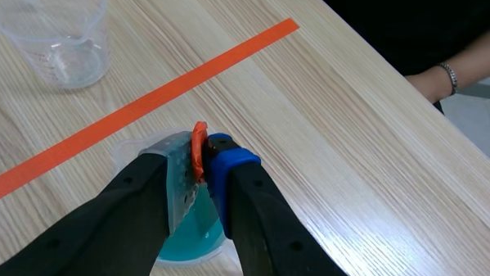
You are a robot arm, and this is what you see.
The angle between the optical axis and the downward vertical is 26°.
